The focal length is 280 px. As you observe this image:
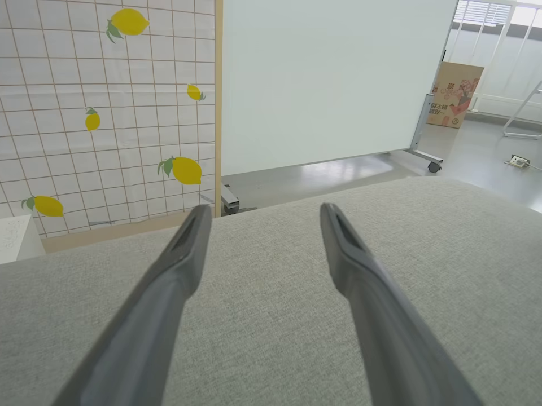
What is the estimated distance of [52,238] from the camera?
25.71 inches

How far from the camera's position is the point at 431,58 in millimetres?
1266

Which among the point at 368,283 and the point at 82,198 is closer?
the point at 368,283

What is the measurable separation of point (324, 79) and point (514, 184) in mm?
1187

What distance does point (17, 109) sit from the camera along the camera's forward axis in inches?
19.58

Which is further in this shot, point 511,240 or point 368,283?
point 511,240

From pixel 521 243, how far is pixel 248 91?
0.79 metres

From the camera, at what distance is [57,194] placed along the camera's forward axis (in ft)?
2.01

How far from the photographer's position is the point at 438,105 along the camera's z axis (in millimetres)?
2308

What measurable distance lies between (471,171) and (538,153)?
87.0 cm

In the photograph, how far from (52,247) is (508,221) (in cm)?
91.5

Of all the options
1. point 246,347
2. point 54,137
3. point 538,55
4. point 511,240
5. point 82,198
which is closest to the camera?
point 246,347

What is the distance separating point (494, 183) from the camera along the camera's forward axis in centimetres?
143.6

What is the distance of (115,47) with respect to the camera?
0.53 metres

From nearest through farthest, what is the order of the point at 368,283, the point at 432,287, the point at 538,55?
1. the point at 368,283
2. the point at 432,287
3. the point at 538,55

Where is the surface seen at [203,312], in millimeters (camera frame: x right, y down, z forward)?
(-47, 75, 190)

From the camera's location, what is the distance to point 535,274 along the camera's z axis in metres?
0.27

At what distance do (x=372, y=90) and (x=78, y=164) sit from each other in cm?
111.4

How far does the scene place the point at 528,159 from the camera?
70.33 inches

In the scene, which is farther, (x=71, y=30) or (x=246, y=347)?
(x=71, y=30)

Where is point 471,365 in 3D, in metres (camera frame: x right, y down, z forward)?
(0.125, 0.102, 0.177)

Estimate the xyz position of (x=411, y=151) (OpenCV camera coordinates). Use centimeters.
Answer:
(75.0, -28.0, 150.8)

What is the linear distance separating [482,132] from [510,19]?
1061mm
